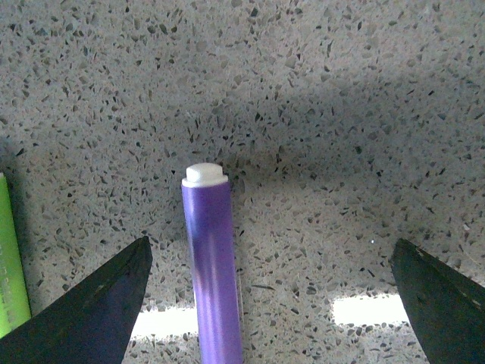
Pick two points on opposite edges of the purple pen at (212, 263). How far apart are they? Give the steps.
Physical span: about 1.4 cm
Edge pixels: (192, 265), (234, 262)
Span in the image = sqrt((234 - 192)^2 + (265 - 262)^2) = 42 px
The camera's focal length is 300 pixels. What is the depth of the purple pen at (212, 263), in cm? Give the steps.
Distance = focal length * physical span / span in the image = 300 * 1.4 / 42 = 10.0 cm
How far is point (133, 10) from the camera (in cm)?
9.8
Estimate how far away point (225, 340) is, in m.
0.106
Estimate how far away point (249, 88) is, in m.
0.098
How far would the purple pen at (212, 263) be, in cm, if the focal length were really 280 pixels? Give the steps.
Distance = focal length * physical span / span in the image = 280 * 1.4 / 42 = 9.3 cm
